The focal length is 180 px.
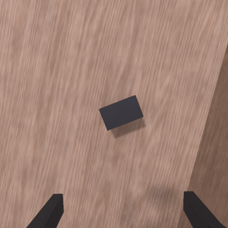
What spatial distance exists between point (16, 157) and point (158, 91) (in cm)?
34.6

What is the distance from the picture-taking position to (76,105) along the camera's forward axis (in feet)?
1.269

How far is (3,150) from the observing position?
0.398m

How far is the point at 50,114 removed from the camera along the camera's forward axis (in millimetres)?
390

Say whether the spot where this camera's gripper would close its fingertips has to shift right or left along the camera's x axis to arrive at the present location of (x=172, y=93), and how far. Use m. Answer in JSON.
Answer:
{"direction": "right", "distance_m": 0.122}

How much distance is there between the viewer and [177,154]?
1.283ft

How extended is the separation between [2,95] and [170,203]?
444 millimetres

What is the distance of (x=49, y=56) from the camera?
1.245ft

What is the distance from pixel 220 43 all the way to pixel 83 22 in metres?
0.295

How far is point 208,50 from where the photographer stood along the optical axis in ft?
1.218

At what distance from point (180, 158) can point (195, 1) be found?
33.9 centimetres

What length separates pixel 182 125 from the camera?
38.5 centimetres

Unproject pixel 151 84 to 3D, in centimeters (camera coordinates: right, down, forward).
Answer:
(8.2, -6.4, 38.0)

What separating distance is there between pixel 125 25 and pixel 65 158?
1.034ft

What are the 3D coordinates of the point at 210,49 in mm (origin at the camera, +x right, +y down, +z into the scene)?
(208, -139, 371)

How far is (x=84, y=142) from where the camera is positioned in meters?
0.393

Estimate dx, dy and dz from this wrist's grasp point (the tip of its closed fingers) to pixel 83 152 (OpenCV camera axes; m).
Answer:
(-0.074, 0.032, 0.285)

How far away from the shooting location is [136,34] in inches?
14.65

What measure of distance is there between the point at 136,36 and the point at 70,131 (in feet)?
0.819

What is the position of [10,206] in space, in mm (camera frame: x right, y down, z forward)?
(-233, 209, 408)
